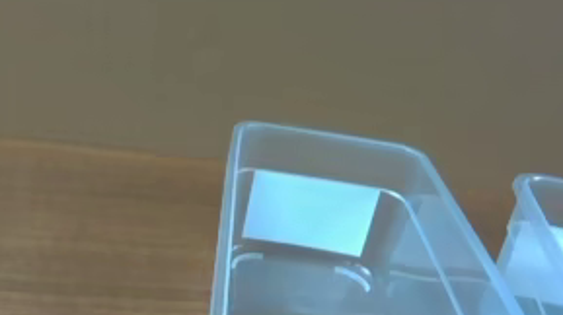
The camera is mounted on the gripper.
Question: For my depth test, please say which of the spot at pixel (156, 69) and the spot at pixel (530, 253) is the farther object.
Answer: The spot at pixel (156, 69).

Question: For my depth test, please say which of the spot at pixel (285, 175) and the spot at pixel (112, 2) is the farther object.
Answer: The spot at pixel (112, 2).

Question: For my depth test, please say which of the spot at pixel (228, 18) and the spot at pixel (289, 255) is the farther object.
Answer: The spot at pixel (228, 18).

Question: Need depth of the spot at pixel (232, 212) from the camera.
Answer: About 34.1 centimetres.

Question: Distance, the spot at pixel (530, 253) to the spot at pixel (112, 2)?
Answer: About 38.5 centimetres.

